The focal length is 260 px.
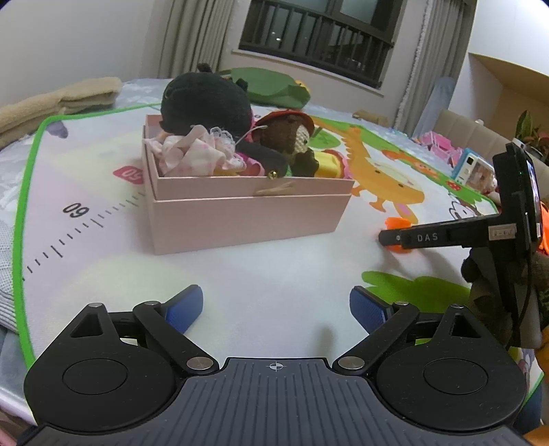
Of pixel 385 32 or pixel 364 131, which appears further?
pixel 385 32

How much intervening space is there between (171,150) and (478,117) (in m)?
2.253

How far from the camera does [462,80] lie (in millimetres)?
1278

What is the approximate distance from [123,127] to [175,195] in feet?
1.137

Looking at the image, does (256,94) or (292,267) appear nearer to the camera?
(292,267)

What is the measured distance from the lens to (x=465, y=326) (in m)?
0.071

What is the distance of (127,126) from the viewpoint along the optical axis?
40.2cm

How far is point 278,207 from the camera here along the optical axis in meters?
0.222

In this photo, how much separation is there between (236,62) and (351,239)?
2084 millimetres

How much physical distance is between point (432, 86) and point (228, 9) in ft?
6.550

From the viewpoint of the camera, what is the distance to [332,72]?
1.953 m

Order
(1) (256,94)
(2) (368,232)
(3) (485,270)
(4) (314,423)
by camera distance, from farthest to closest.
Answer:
(1) (256,94), (2) (368,232), (3) (485,270), (4) (314,423)

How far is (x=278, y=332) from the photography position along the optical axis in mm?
162

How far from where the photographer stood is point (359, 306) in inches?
4.96

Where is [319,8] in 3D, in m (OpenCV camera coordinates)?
(0.403, -1.937, 1.645)

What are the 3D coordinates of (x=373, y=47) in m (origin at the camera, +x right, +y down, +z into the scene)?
(0.946, -1.711, 1.878)

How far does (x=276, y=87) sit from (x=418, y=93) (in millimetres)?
1892

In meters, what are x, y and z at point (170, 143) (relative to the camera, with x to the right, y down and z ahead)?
(-0.079, -0.063, 0.178)

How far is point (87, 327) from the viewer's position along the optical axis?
72 millimetres

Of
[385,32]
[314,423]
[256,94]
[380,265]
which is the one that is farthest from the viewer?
[385,32]

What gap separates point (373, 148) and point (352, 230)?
0.568 meters

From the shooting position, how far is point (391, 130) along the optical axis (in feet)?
4.617

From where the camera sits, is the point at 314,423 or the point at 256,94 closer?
the point at 314,423
